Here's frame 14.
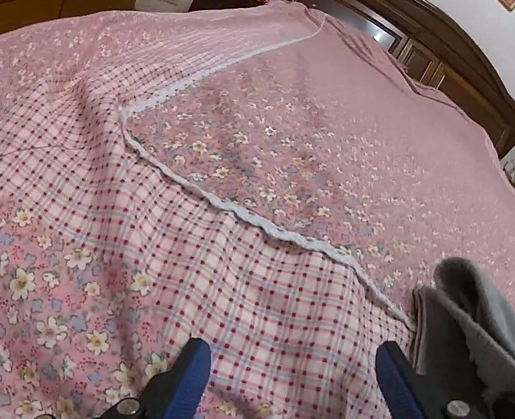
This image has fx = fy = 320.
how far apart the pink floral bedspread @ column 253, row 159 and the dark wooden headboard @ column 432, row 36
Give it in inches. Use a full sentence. The distance of the pink floral bedspread @ column 253, row 159 from the dark wooden headboard @ column 432, row 36 is about 95.9 in.
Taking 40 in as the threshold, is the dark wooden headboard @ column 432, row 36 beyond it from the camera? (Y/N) Y
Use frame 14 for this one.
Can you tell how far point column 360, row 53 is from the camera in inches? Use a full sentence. The camera sees point column 360, row 53 at a depth of 61.8 in.
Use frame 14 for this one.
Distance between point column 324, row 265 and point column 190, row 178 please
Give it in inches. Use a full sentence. The distance from point column 324, row 265 to point column 190, row 178 is 4.3 in.
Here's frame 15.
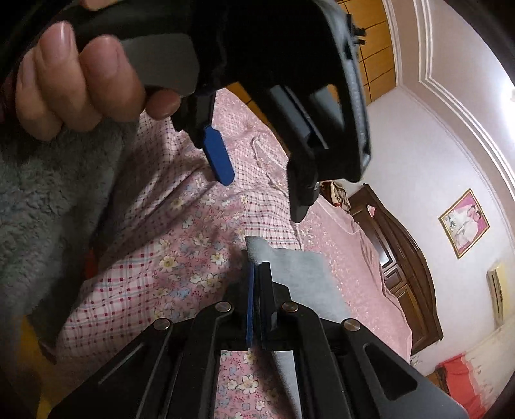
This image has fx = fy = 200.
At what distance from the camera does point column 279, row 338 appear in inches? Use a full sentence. Measured from the camera, point column 279, row 338 is 2.6 in away.
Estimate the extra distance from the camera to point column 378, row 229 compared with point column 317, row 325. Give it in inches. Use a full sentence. Point column 378, row 229 sits deeper in the scene than point column 317, row 325, by 83.9 in.
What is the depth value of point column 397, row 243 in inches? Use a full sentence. Relative to the camera, point column 397, row 243 sits at a depth of 80.0 in.
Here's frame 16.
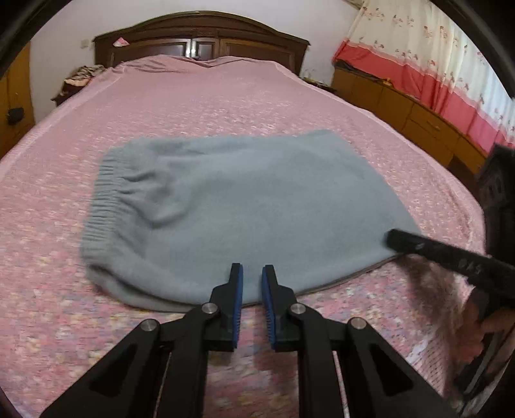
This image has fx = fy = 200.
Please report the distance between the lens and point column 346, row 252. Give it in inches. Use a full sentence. Along the camera's viewing axis, point column 346, row 252 is 5.5 in out.
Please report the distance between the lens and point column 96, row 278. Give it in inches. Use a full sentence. The z-distance from the camera to point column 96, row 278 is 3.9 in.
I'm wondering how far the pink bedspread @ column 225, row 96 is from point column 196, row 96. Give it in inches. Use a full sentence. A string stretched from point column 196, row 96 to the pink bedspread @ column 225, row 96 would measure 3.1 in.
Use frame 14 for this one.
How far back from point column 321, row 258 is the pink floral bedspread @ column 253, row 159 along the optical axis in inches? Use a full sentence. The difference in camera distance, the pink floral bedspread @ column 253, row 159 minus point column 321, row 258, is 2.6 in.
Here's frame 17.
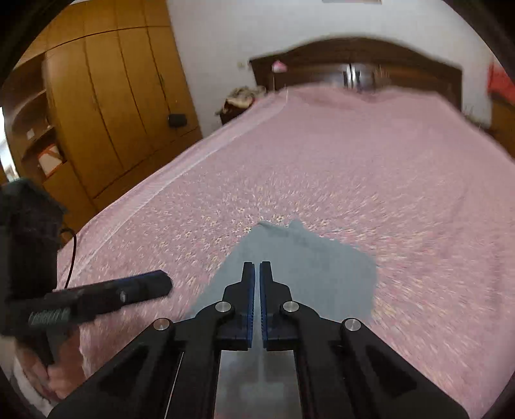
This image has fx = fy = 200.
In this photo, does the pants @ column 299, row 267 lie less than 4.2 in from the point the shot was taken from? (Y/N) N
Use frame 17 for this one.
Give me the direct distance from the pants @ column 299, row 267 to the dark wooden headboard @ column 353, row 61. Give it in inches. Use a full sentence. The direct distance between the pants @ column 299, row 267 and the dark wooden headboard @ column 353, row 61 works out to 84.3 in.
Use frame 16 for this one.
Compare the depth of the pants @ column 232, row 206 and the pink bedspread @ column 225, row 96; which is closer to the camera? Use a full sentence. Of the pink bedspread @ column 225, row 96 and the pants @ column 232, row 206, the one nearer the lens is the pants.
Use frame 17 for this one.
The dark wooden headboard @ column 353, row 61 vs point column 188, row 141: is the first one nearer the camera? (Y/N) Y
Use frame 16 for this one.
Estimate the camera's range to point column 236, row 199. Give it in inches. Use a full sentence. Point column 236, row 199 lies at roughly 6.5 in from the camera.
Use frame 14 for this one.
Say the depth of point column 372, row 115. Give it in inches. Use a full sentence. Measured from the camera, point column 372, row 115 is 23.1 in away.
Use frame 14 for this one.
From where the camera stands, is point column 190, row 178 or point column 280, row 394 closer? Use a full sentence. Looking at point column 190, row 178 and point column 280, row 394, what sits nearer the lens is point column 280, row 394.
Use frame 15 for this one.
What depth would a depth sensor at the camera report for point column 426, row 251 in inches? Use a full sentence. Measured from the camera, point column 426, row 251 is 72.2 in away.
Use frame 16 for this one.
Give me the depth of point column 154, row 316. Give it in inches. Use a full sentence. From the lens, point column 154, row 316 is about 3.9 in away.
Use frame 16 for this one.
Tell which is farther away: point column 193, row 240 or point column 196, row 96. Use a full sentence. As for point column 193, row 240 and point column 196, row 96, the farther away is point column 196, row 96.
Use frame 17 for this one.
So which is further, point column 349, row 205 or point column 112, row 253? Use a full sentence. Given point column 349, row 205 and point column 112, row 253, the farther one from the lens is point column 112, row 253.
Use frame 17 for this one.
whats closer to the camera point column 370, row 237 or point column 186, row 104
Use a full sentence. Measured from the camera, the closer of point column 370, row 237 and point column 186, row 104 is point column 370, row 237.
